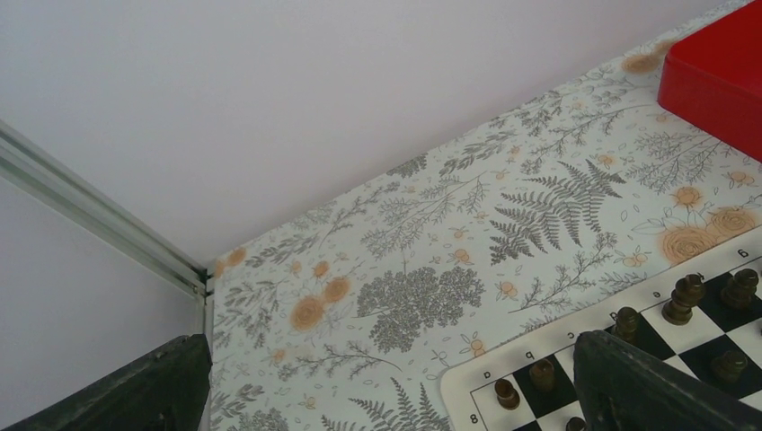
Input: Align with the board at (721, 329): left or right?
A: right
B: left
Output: A
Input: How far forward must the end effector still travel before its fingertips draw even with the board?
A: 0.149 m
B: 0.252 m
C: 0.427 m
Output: A
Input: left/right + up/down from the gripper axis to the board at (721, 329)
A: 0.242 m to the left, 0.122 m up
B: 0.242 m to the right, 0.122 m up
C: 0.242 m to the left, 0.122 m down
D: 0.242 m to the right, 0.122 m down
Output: D
